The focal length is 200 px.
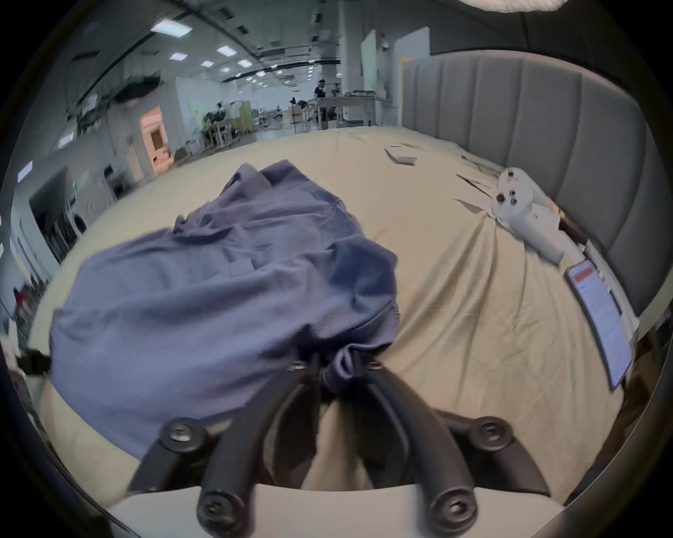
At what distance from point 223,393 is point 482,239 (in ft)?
0.81

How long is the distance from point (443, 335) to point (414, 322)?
0.02 meters

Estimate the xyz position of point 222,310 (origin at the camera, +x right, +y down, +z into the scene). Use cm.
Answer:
(-7.9, 2.8, 12.1)

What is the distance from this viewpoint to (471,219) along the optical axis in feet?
0.63

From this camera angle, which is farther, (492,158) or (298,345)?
(492,158)

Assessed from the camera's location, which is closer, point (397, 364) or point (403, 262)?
point (397, 364)

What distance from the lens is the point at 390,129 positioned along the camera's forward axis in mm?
661

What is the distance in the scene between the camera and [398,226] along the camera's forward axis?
0.19 m

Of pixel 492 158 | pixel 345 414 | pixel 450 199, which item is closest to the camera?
pixel 345 414

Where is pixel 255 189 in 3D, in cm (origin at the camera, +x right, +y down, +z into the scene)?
(-11.1, -10.9, 24.4)

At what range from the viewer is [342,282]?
0.13 m

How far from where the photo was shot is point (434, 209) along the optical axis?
8.15 inches

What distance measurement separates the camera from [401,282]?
0.14m

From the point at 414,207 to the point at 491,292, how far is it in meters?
0.13

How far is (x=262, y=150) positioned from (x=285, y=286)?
1.911 feet

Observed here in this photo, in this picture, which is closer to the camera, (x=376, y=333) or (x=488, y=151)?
(x=376, y=333)

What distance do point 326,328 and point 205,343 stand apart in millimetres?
81

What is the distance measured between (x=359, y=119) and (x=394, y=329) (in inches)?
236.76

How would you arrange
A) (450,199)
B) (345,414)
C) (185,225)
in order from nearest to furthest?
(345,414) → (185,225) → (450,199)

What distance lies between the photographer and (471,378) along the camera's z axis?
0.09m

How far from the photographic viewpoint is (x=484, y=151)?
1.269ft

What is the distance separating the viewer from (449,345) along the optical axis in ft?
0.33

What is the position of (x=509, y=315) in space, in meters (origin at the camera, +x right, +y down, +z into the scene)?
(0.128, 0.034, 0.108)
